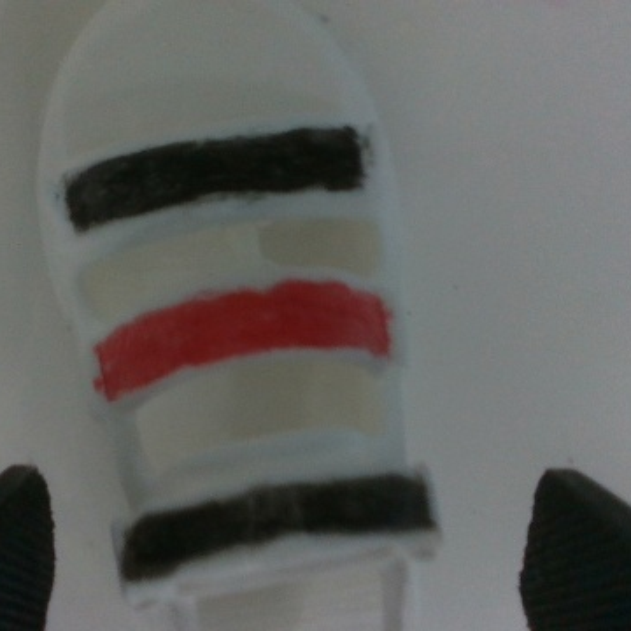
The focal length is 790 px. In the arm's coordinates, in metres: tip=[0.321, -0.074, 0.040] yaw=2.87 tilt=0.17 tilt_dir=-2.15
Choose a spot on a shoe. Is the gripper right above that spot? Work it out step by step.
Shoe: pixel (233, 333)
Going straight down, the gripper lands at: (284, 533)
Offset right in the image ≈ -0.008 m
Offset up in the image ≈ 0.033 m
Image right, in the arm's axes = (cos(yaw), sin(yaw)) = (cos(2.87), sin(2.87)) = (-0.963, 0.268)
Image up, in the arm's axes = (-sin(yaw), cos(yaw)) = (-0.268, -0.963)
Move = offset right × image right + offset up × image up = -0.008 × (-0.963, 0.268) + 0.033 × (-0.268, -0.963) = (-0.001, -0.034) m
Target = tip + move = (0.321, -0.074) + (-0.001, -0.034) = (0.320, -0.108) m
Distance to move = √((-0.001)² + (-0.034)²) = 0.034 m
Lined up (within 0.02 m)? 0.034 ≥ 0.02, so no
